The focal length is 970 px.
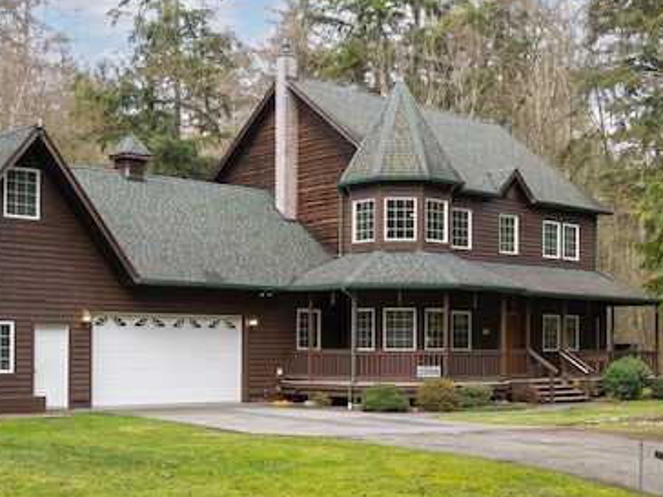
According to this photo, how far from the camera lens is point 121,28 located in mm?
44106

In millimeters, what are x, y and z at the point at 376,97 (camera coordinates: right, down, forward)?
(1529, -5167, 33281)

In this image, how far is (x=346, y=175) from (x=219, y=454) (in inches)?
608

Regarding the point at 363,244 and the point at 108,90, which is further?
the point at 108,90

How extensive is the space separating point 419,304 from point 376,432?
9374 mm

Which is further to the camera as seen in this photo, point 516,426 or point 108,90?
point 108,90

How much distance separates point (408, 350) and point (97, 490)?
1572 centimetres

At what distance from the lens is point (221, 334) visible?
25.9 meters

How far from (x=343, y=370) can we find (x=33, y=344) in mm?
8031

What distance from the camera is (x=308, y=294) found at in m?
27.4

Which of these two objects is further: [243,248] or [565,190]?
[565,190]

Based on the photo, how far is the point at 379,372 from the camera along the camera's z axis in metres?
25.1

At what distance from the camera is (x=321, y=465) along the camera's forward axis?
40.9 feet

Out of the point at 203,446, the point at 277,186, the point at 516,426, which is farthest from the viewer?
the point at 277,186

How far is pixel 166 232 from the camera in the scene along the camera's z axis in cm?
2587

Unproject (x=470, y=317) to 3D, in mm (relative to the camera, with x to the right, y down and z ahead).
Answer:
(4155, 2067, 28751)

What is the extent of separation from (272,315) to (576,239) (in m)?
12.5

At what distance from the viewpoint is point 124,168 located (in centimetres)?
2764

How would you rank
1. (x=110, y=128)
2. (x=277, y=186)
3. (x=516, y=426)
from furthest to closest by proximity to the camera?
(x=110, y=128) > (x=277, y=186) > (x=516, y=426)

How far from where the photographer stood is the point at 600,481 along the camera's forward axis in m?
11.6

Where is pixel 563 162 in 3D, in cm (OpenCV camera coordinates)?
(1002, -368, 4178)

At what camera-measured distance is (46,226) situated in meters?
22.4

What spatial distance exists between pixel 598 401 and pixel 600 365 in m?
2.88
